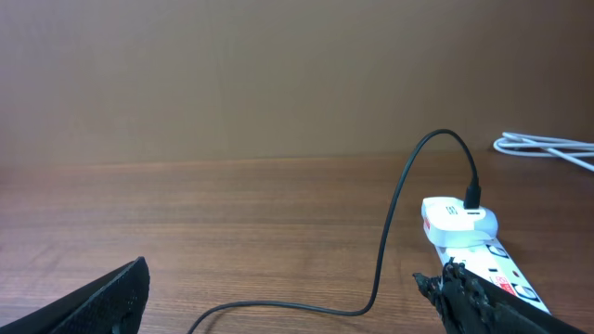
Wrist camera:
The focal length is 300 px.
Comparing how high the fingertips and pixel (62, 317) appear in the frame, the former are higher.
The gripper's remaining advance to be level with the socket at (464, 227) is 184 mm.
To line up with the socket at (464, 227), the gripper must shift right.
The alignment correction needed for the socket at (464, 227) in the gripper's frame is 175 mm right and 115 mm down.
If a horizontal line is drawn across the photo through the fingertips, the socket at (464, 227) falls above it.
